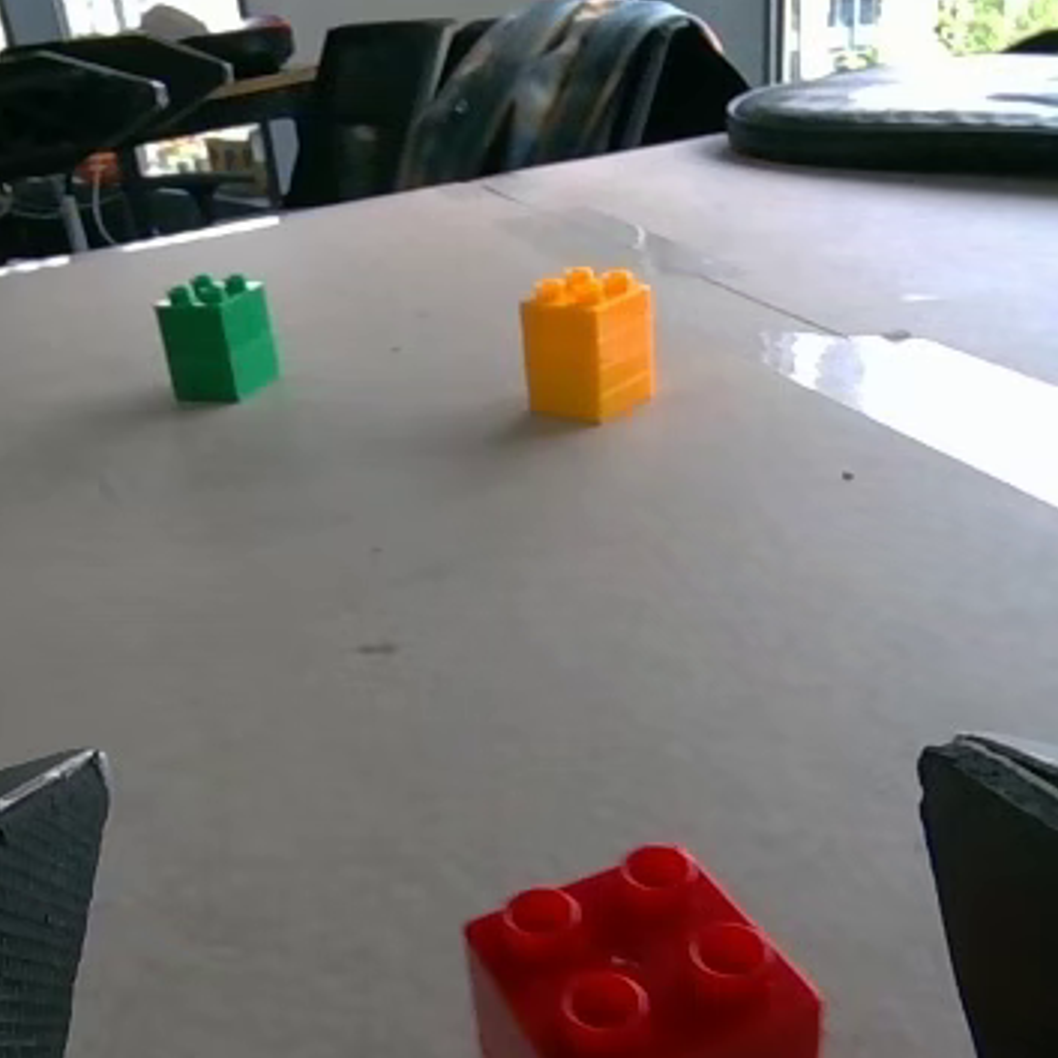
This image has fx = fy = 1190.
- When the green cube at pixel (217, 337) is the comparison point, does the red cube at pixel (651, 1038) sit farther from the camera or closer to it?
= closer
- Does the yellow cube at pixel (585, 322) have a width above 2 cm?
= Yes
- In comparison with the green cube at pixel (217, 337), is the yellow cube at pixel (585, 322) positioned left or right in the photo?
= right
